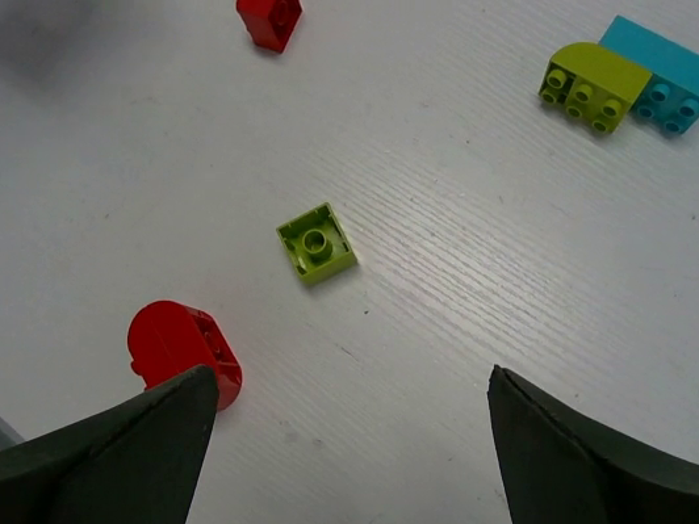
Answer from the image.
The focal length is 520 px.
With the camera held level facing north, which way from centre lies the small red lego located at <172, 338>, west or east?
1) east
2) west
2) west
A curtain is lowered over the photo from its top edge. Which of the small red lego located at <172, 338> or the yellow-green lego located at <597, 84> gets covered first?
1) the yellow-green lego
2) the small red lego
1) the yellow-green lego
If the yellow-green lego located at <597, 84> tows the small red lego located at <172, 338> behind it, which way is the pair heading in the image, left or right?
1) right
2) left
1) right
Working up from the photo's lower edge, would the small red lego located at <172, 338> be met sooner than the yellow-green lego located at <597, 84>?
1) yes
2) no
1) yes
